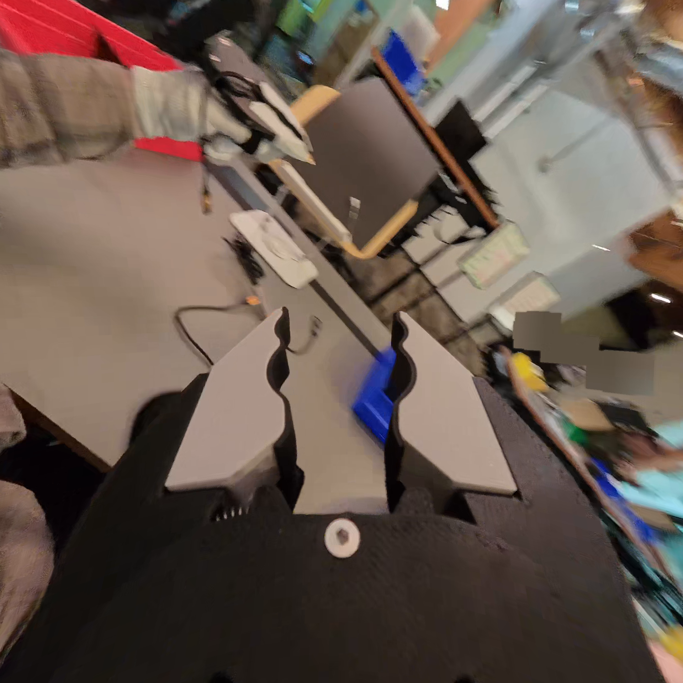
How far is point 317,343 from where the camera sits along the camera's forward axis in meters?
0.67

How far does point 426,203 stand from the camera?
7.124 ft

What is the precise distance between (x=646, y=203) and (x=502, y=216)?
1.64m

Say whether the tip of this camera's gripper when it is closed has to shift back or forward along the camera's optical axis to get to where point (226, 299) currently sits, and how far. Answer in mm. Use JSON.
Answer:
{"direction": "forward", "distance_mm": 385}

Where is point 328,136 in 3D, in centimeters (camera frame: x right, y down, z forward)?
(-3.0, -45.5, 63.5)

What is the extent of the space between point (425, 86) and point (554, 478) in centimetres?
504.3

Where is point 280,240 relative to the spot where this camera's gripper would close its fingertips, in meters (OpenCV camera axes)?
(-0.162, -0.251, 0.604)

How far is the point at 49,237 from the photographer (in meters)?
0.38

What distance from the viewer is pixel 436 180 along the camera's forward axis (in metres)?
1.66

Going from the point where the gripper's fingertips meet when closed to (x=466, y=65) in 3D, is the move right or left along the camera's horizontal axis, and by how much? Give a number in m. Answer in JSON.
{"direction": "right", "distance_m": 1.356}

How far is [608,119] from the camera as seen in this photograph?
133.28 inches

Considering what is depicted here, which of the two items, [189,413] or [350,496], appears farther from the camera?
[350,496]

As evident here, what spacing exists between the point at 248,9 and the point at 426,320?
148.12 inches

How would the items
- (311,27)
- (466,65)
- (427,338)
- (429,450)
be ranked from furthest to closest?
(311,27), (466,65), (427,338), (429,450)

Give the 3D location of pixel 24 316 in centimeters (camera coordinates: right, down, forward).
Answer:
(-35.1, -2.7, 31.7)

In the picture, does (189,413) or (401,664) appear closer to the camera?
(401,664)

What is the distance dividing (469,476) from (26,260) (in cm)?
51.1

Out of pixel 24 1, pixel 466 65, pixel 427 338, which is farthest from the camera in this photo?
pixel 466 65

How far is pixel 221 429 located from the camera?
0.240ft

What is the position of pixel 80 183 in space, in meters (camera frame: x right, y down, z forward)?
(-0.407, -0.247, 0.446)

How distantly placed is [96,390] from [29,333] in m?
0.09

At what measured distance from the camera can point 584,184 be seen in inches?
146.19

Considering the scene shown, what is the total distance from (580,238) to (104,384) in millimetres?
5370

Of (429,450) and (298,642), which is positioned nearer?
(298,642)

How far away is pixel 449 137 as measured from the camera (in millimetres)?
1676

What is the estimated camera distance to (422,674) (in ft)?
0.12

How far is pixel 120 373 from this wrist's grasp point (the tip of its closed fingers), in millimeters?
344
